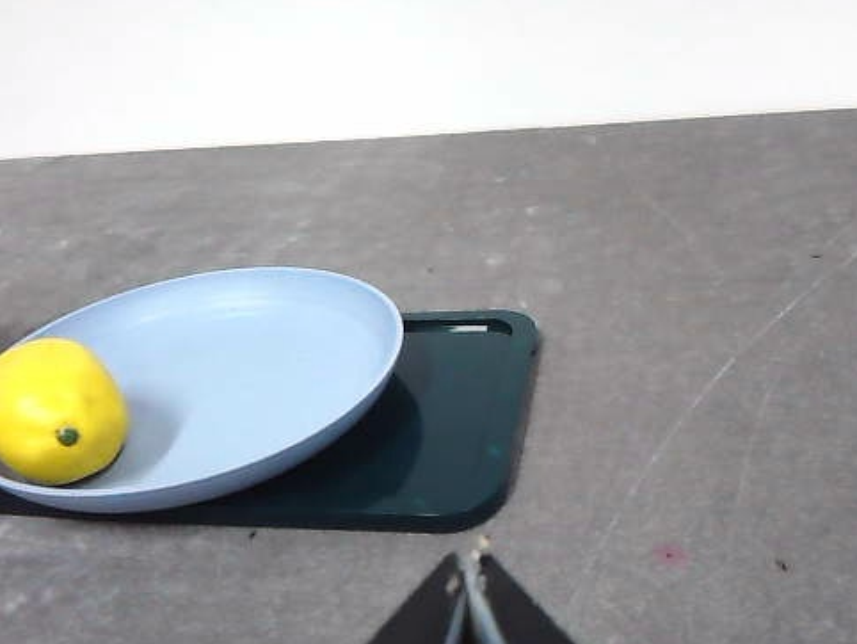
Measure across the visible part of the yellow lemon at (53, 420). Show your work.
True span ≈ 6.1 cm
Opposite edges: (16, 345), (82, 477)
Span in pixels = sqrt((82 - 16)^2 + (477 - 345)^2) = 148 px
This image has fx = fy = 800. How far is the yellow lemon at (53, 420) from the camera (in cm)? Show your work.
Distance = focal length * true span / span in pixels = 800 * 6.1 / 148 = 33.0 cm
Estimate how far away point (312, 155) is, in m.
0.715
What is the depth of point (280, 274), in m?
0.442
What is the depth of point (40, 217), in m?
0.648
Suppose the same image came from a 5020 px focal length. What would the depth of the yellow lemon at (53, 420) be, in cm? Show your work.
Distance = focal length * true span / span in pixels = 5020 * 6.1 / 148 = 206.9 cm
